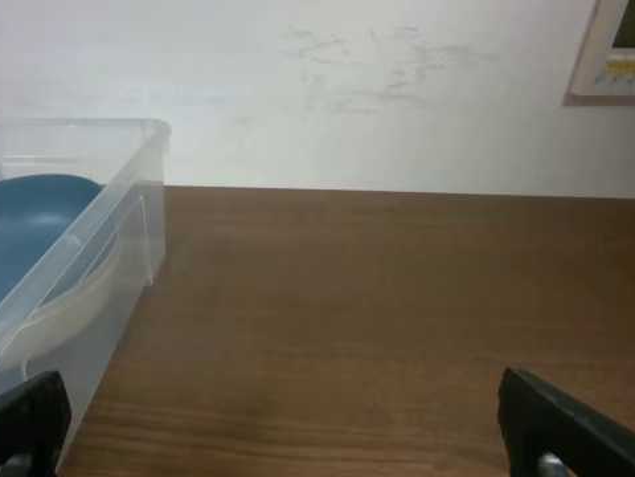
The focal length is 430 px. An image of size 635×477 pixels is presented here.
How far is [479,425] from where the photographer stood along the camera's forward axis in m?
0.296

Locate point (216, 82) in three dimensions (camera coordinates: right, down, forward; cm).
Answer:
(-13.3, -20.3, 54.9)

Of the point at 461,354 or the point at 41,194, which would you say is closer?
the point at 461,354

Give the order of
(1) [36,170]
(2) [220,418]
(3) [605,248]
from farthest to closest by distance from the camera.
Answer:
1. (3) [605,248]
2. (1) [36,170]
3. (2) [220,418]

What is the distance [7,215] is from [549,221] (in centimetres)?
61.8

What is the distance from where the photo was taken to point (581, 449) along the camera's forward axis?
0.073m

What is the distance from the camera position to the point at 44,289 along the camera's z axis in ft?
0.590

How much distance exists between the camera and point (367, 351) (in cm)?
34.8

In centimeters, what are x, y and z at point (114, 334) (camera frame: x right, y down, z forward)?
(-15.9, 7.5, 32.1)

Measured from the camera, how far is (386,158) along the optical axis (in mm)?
606

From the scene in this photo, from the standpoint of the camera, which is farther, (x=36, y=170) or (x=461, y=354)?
(x=36, y=170)

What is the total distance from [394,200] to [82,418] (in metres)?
0.455

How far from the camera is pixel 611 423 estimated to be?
7.4 centimetres

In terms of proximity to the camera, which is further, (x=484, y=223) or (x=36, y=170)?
(x=484, y=223)

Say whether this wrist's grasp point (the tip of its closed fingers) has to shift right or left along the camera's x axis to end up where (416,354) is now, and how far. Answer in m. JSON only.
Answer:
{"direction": "right", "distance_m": 0.087}

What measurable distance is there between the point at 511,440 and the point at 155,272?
380mm

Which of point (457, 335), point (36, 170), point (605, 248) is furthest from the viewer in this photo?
point (605, 248)

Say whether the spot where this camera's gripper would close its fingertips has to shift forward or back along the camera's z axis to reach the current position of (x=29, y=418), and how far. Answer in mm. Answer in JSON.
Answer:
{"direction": "back", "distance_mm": 18}

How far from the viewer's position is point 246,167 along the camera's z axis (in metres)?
0.607

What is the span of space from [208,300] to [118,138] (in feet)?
0.603

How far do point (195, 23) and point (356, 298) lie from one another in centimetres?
38.6

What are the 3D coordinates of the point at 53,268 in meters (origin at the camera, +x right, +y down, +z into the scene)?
(-0.125, 0.014, 0.191)

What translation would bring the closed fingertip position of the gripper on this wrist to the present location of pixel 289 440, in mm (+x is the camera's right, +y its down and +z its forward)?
(-9, 95, 180)

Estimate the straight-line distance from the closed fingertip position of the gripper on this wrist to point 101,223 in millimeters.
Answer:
190

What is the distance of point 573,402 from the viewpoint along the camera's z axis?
0.265 feet

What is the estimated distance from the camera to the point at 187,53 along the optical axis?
0.530 meters

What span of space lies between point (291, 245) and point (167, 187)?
0.794 feet
